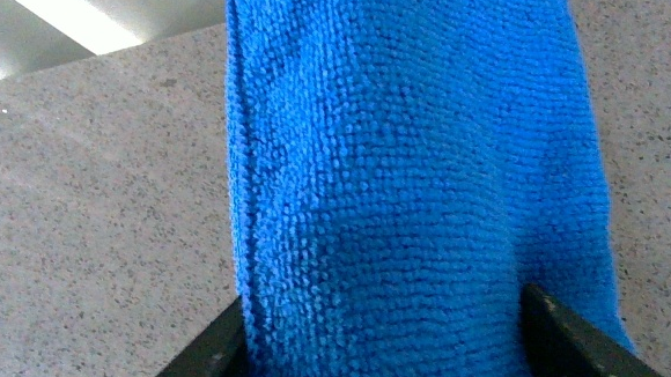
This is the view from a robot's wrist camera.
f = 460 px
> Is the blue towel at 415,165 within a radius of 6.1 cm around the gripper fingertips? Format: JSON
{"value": true}
